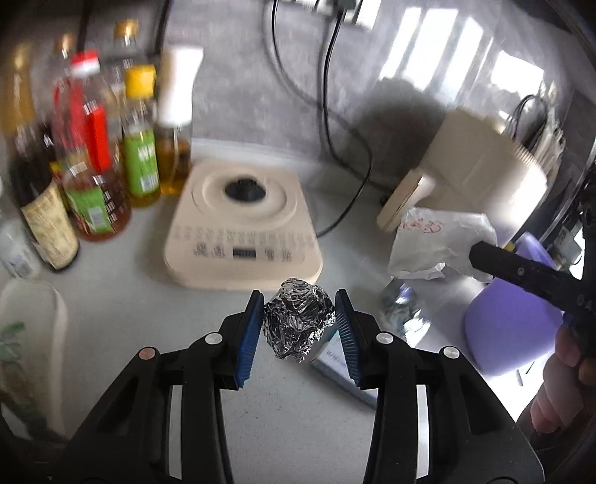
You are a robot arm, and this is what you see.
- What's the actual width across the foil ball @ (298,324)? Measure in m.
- ~0.034 m
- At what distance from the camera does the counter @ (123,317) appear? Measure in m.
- ~0.165 m
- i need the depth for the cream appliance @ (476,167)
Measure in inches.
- ~9.1 in
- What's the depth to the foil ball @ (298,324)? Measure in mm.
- ~110 mm
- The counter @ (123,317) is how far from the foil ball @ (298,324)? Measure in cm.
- ~18.1 cm
